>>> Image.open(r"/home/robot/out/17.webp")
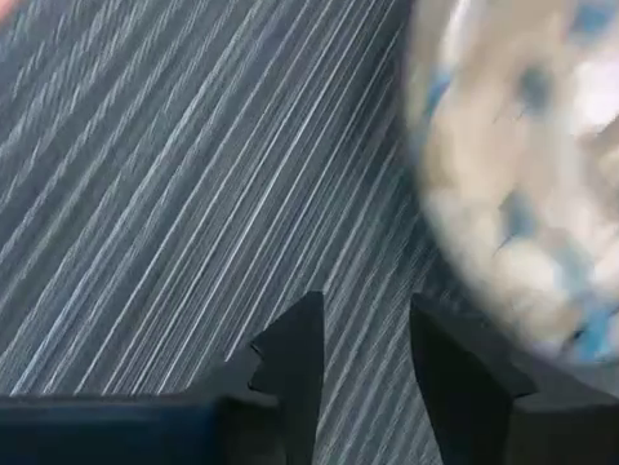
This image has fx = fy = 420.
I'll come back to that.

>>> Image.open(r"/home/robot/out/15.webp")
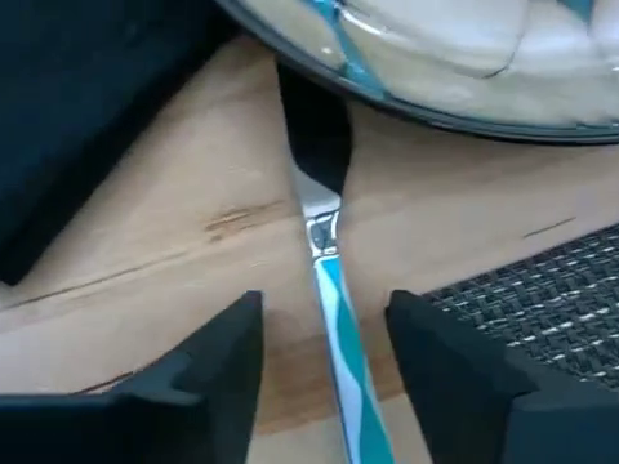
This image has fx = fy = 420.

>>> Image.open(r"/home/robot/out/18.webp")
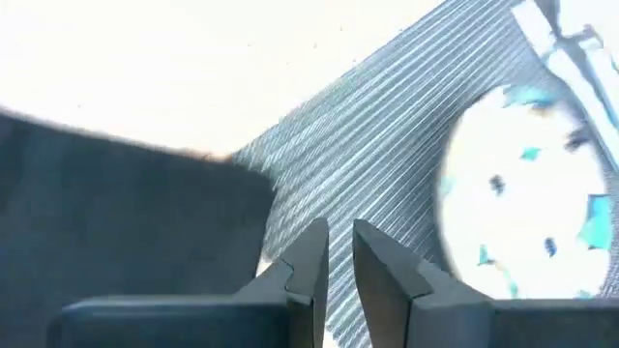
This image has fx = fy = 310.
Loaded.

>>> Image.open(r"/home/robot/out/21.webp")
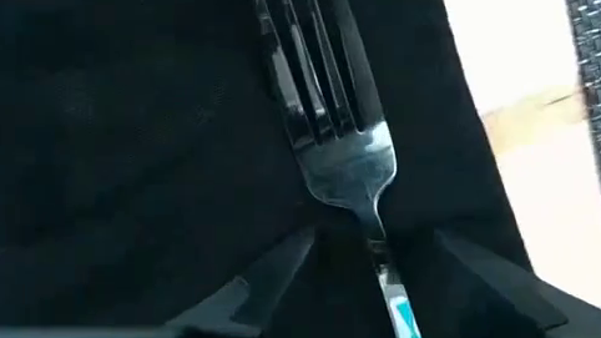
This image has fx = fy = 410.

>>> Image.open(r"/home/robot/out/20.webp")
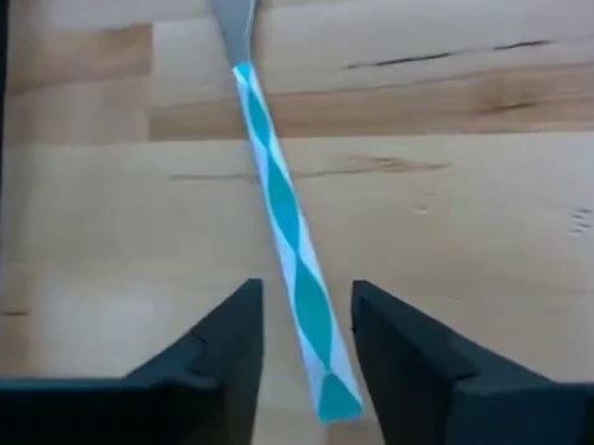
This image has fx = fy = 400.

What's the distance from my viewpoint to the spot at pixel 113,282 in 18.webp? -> approx. 6.6 inches
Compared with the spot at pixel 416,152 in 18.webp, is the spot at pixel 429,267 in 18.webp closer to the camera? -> yes
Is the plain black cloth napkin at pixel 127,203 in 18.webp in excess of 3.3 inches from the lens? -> yes
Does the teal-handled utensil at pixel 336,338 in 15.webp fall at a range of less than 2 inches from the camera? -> no
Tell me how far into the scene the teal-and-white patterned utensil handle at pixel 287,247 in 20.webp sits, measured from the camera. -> approx. 5.2 inches
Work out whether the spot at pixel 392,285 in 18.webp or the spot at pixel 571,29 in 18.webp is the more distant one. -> the spot at pixel 571,29 in 18.webp
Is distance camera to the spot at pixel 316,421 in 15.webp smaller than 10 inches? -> yes
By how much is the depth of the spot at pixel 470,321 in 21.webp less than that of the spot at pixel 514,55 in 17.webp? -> 4.2 inches
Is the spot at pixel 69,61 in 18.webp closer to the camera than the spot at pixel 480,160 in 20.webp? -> no
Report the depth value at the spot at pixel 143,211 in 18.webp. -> approx. 7.0 inches
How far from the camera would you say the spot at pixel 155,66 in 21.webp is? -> approx. 3.8 inches
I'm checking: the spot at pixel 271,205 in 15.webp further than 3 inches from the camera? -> yes
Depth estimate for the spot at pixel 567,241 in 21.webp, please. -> approx. 4.6 inches
